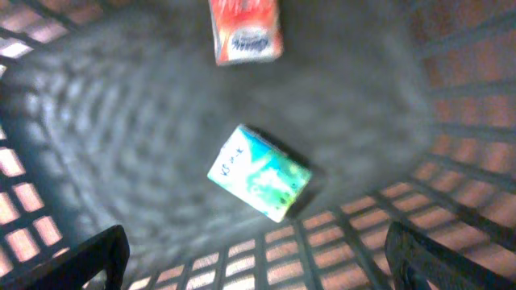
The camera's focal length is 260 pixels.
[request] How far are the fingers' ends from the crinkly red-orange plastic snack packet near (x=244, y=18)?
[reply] The crinkly red-orange plastic snack packet near (x=244, y=18) sits 0.159 m from the gripper's fingertips.
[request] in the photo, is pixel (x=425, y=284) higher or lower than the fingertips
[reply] Pixel (x=425, y=284) is lower in the photo.
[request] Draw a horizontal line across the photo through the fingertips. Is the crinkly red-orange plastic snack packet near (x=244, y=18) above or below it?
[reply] The crinkly red-orange plastic snack packet near (x=244, y=18) appears above the fingertips in the photo.
